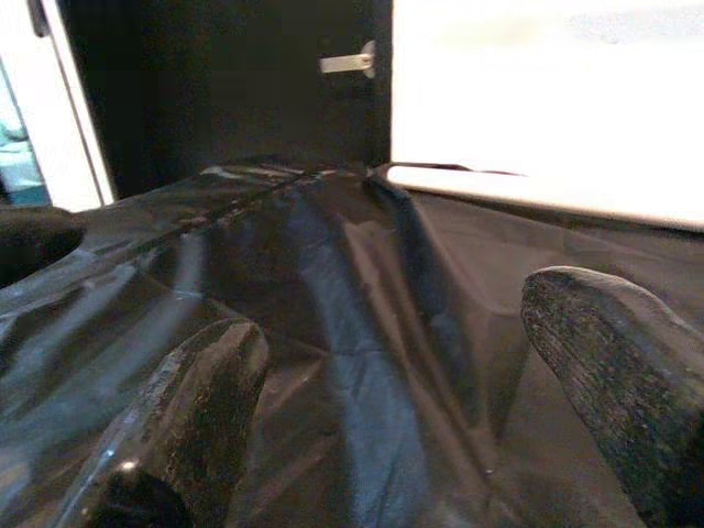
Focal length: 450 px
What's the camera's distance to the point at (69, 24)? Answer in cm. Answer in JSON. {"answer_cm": 91.2}
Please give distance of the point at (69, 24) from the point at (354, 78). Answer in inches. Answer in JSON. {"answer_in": 25.2}
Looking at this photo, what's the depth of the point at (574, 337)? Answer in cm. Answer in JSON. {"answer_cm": 8.0}
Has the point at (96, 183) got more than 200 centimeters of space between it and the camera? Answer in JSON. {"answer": false}
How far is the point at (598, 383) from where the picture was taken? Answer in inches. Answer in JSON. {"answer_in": 2.9}
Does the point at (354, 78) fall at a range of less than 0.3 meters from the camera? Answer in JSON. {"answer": false}
